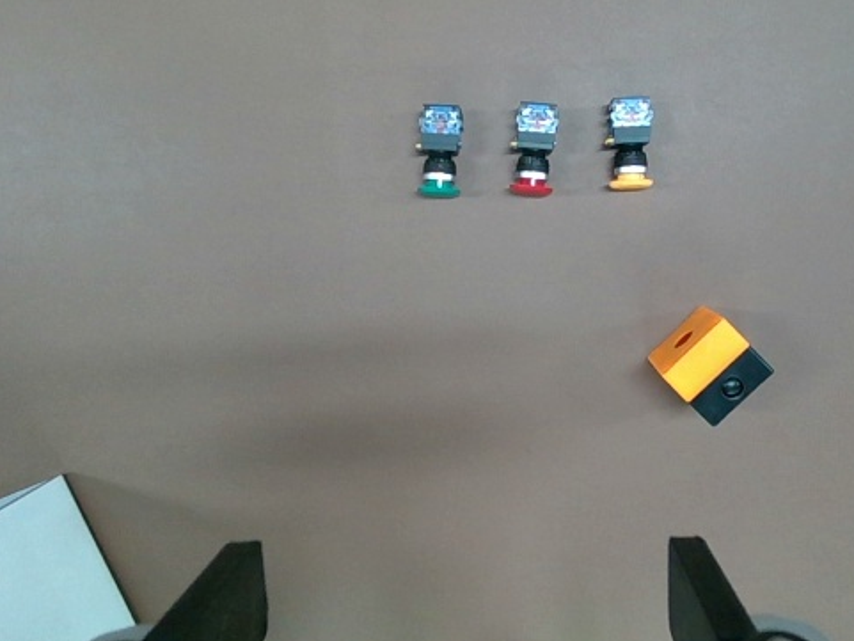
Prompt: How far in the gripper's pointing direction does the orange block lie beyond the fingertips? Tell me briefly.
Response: 16.1 inches forward.

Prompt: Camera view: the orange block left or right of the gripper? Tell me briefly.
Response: From what I can see, right.

